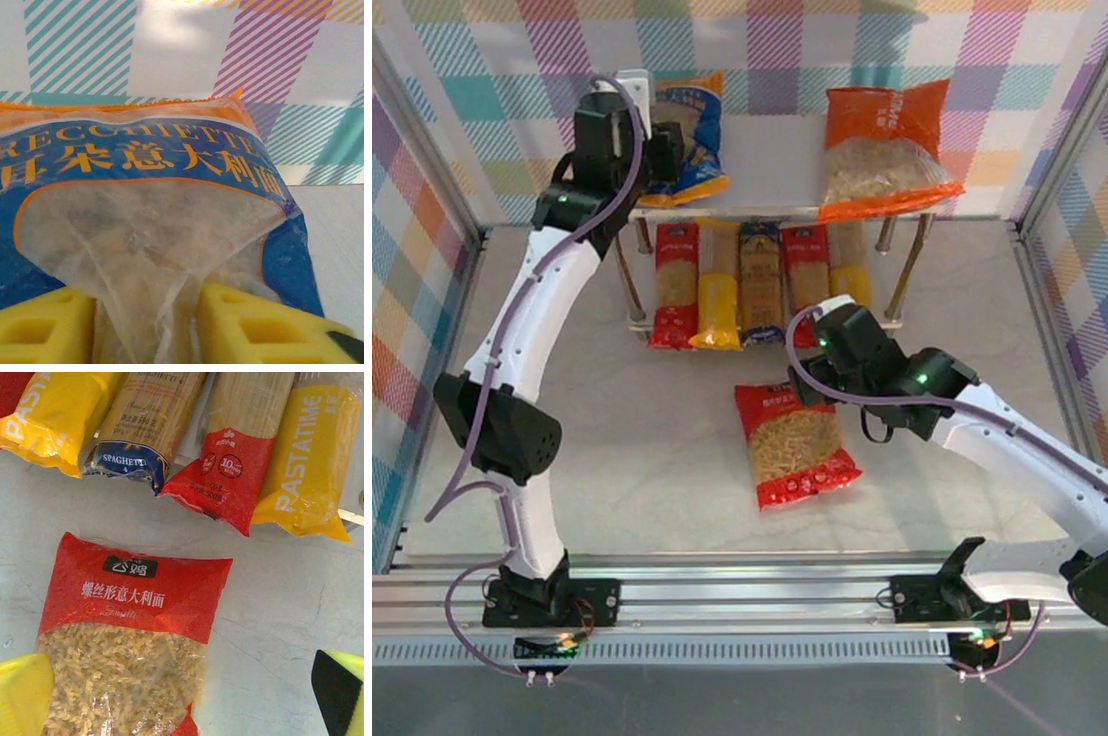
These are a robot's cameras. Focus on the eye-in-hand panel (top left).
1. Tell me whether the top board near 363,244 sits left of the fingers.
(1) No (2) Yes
1
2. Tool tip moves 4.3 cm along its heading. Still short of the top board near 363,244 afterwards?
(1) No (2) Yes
2
